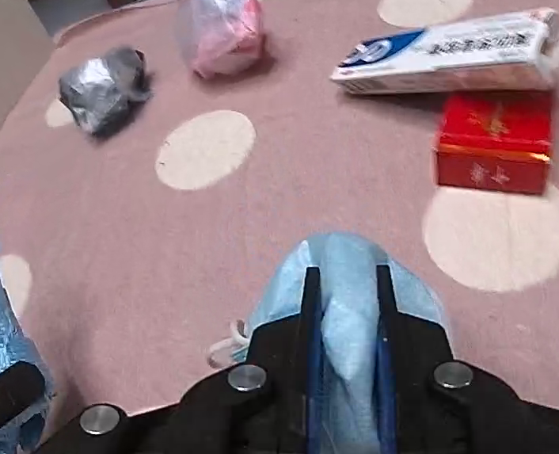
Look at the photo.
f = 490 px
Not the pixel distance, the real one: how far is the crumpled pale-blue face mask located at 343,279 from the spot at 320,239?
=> 1.0 inches
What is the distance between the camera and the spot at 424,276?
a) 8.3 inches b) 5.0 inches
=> a)
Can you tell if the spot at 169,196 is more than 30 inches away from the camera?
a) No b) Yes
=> a)
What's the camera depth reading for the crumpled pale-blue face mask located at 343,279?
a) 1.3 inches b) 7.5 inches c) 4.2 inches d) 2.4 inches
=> c)
